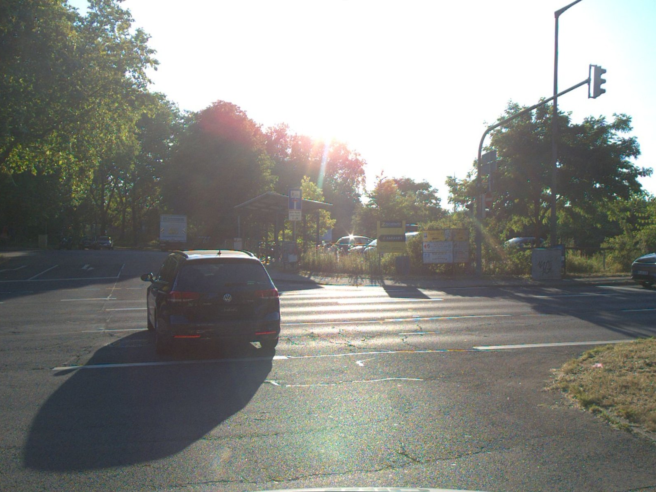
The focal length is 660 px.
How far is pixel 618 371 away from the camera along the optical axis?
7904 millimetres

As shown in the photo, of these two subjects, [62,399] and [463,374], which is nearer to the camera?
[62,399]

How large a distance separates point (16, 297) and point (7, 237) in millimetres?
49853

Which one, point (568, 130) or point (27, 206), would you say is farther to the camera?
point (27, 206)

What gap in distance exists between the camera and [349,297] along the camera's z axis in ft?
65.5

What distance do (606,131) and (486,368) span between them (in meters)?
20.8

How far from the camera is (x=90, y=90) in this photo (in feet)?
110

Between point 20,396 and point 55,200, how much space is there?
55401mm

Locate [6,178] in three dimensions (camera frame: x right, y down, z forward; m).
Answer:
(-23.28, -4.68, 48.43)

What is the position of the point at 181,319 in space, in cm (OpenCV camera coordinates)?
(-192, 92, 869)

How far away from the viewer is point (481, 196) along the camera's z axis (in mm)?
29505

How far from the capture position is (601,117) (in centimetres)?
2674

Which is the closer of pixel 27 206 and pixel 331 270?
pixel 331 270

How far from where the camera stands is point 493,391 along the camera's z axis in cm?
722

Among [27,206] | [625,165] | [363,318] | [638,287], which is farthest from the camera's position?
[27,206]

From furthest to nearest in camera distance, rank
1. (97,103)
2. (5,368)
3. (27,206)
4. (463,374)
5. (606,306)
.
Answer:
1. (27,206)
2. (97,103)
3. (606,306)
4. (5,368)
5. (463,374)

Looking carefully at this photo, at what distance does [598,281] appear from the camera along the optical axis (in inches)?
977

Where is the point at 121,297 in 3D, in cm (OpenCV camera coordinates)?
(-631, 151, 2037)

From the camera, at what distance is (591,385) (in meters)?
7.16

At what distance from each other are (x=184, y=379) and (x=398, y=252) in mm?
19475

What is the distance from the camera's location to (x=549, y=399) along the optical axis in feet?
22.5

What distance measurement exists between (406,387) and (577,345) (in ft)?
14.7

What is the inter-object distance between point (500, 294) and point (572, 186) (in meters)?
8.78
